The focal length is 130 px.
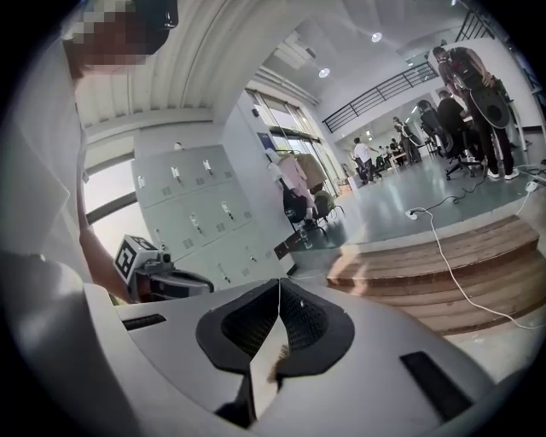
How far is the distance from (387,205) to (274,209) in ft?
5.66

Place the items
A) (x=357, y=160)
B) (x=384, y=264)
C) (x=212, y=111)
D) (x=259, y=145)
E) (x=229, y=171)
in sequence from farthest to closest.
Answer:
(x=357, y=160) > (x=259, y=145) > (x=212, y=111) > (x=229, y=171) > (x=384, y=264)

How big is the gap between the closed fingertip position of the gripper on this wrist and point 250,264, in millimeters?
1098

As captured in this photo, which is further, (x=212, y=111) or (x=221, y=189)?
(x=212, y=111)

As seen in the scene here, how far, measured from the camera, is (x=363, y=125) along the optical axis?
436.4 centimetres

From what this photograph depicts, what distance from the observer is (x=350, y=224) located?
1668mm

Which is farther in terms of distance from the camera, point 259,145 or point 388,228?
point 259,145

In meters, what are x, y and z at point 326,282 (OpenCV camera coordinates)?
(0.537, 0.697, 1.272)

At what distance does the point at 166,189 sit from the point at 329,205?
234.0 cm

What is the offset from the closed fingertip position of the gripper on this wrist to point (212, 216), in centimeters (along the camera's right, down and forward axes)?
(-53.2, -7.3, 90.5)

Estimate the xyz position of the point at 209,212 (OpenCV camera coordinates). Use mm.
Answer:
(-561, -55, 1007)

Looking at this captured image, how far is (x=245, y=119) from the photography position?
2.17 metres

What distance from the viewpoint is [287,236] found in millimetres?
2060

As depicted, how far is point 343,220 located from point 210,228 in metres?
1.90

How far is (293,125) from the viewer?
4.08 metres

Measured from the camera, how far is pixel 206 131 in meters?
1.60

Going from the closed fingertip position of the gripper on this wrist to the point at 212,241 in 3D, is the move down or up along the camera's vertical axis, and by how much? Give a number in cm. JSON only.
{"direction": "down", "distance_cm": 12.6}

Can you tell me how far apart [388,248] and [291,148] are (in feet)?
11.33

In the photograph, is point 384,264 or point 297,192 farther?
point 297,192

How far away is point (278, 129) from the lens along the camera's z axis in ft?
10.74

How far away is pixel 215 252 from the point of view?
0.96m

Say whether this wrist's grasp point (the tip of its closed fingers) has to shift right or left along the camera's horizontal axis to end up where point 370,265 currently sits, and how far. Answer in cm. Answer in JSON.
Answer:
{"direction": "right", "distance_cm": 78.6}

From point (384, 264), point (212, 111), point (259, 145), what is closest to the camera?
point (384, 264)

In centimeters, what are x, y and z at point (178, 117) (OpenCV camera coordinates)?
(-137.1, -141.9, 127.0)

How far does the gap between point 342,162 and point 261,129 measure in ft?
14.48

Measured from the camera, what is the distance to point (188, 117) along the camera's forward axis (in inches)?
53.81

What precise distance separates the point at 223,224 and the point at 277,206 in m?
1.17
